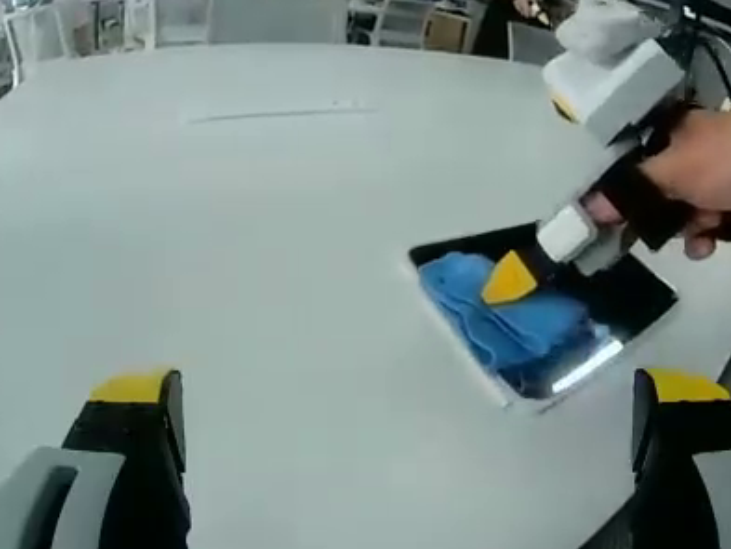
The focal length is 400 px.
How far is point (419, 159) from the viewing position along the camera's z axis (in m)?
0.494

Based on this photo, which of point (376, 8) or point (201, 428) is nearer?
point (201, 428)

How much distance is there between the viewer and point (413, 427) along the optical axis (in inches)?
8.50

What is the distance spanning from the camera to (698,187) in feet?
0.448

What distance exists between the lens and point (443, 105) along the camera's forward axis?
0.711 m

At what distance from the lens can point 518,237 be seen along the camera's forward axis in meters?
0.365

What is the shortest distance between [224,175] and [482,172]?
32.2 centimetres

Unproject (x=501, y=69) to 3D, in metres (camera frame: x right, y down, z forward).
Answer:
(0.454, -0.683, 1.144)

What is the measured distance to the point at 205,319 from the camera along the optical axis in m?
0.261

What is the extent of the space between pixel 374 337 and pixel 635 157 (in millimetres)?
195

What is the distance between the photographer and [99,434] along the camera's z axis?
0.073m

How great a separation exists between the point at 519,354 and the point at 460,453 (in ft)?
0.242

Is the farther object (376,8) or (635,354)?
(376,8)

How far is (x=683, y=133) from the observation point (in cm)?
14.0

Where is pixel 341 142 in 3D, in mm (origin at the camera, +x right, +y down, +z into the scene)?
(-35, -178, 515)

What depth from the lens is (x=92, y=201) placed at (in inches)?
13.68

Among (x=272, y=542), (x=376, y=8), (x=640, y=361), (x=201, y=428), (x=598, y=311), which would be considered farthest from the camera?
(x=376, y=8)

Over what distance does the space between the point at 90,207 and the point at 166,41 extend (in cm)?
152.7

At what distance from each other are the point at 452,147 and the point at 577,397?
409mm

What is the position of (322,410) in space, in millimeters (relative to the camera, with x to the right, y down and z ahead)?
(-26, 79, 220)

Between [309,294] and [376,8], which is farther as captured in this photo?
[376,8]

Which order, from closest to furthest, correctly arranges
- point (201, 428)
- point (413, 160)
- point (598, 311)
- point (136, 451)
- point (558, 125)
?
point (136, 451), point (201, 428), point (598, 311), point (413, 160), point (558, 125)

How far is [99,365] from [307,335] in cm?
14.9
